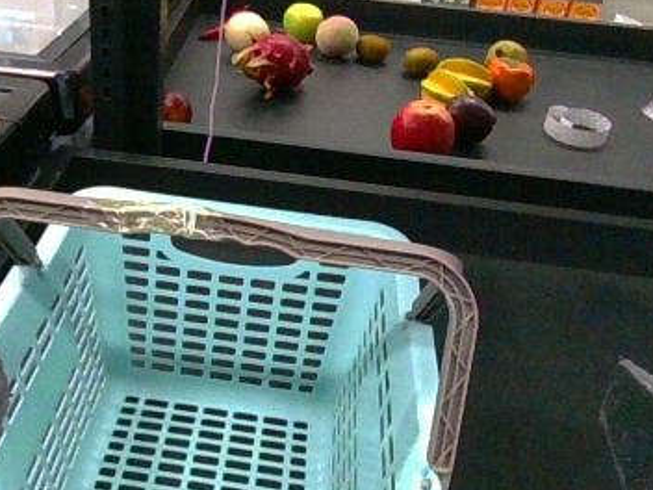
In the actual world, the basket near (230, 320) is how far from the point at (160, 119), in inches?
Just about 16 in.
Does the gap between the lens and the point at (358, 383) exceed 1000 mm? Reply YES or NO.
NO
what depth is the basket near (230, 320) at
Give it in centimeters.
Depth: 69 cm.
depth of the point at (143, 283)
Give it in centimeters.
Somewhere near 66 cm.
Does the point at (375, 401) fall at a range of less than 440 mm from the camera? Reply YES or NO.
NO
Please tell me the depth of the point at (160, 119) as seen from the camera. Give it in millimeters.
Roughly 990 mm.
